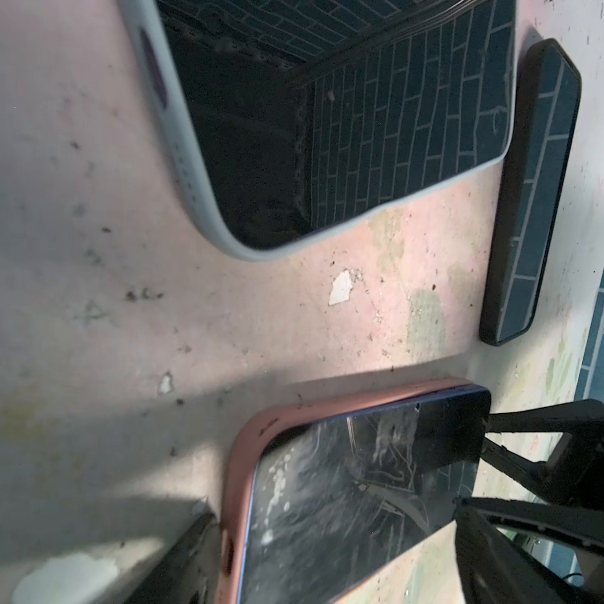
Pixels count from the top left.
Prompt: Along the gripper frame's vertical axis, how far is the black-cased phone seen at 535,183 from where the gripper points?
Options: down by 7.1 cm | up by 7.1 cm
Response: up by 7.1 cm

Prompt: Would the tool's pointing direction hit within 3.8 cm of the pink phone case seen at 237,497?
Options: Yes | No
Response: Yes

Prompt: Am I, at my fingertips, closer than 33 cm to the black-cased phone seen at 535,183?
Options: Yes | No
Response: Yes

